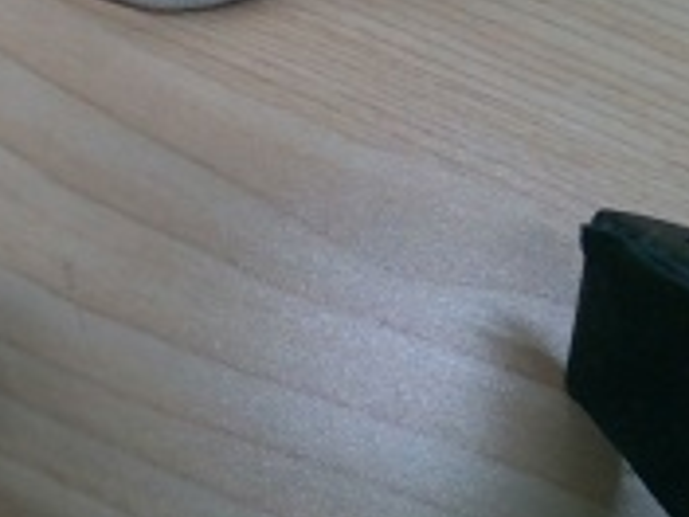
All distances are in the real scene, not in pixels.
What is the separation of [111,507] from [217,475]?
0.040 feet

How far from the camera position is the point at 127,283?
4.08 inches

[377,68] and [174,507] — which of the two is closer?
[174,507]

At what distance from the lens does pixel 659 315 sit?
0.269 ft

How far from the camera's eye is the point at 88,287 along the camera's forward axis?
0.10 metres

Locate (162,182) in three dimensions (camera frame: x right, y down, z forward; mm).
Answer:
(-24, -10, 111)

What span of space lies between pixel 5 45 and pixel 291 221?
0.05 metres

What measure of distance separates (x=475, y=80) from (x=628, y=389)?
0.06 meters

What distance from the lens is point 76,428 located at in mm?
95

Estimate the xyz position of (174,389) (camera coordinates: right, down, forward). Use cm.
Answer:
(-2.0, 1.5, 10.0)

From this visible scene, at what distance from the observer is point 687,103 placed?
0.13m

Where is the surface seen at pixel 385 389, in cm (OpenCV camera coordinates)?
(0.4, 1.5, 10.5)

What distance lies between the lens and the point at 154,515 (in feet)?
0.31

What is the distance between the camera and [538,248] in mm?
117

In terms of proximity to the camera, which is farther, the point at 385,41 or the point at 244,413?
the point at 385,41

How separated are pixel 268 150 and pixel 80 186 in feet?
0.09

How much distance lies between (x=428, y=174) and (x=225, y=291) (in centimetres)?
3.3

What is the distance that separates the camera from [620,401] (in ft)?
0.29

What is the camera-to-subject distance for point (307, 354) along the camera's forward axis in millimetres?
105

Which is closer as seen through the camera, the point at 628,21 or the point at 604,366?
the point at 604,366

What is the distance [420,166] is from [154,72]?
1.55 inches
